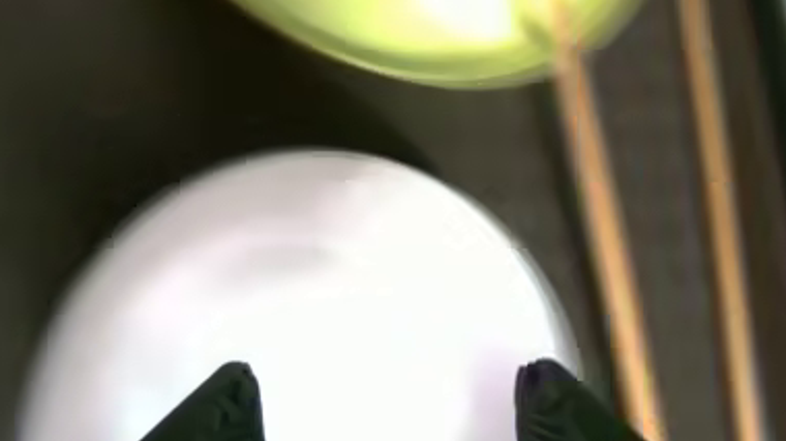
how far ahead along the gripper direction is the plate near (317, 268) 3.2 in
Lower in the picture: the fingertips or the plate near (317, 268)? the fingertips
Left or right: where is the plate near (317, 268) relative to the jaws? left
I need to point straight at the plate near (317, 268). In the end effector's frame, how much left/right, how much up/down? left: 0.7 in, then down: 1.4 in
